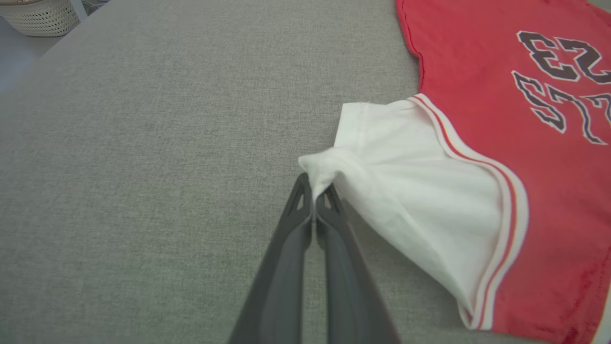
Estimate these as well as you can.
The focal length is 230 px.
Along the camera's viewing axis, the spot at pixel (362, 31) is 240 millimeters out.
In the comparison between the spot at pixel (453, 32) and the spot at pixel (222, 298), the closer to the camera is the spot at pixel (222, 298).
The camera's distance to the spot at pixel (83, 318) comes out to 118 millimeters.
The estimated distance from the spot at pixel (453, 32) to the spot at pixel (453, 203) is 211 millimeters.
The distance between the lens and the spot at pixel (140, 255) is 134 millimeters.
